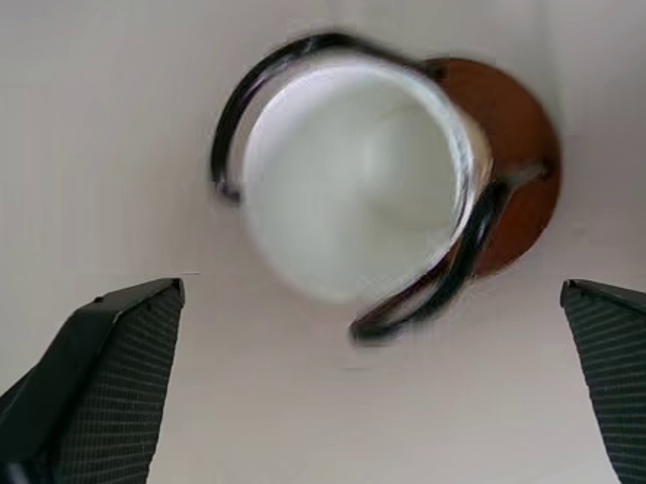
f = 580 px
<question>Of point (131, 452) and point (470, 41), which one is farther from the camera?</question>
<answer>Point (470, 41).</answer>
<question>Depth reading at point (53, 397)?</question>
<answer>About 6.0 cm.</answer>
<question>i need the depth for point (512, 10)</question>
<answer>About 24.2 cm.</answer>
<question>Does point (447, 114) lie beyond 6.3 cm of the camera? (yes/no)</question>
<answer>Yes.</answer>
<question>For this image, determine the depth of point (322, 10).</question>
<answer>About 27.3 cm.</answer>
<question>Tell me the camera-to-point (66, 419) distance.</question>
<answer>About 5.9 cm.</answer>
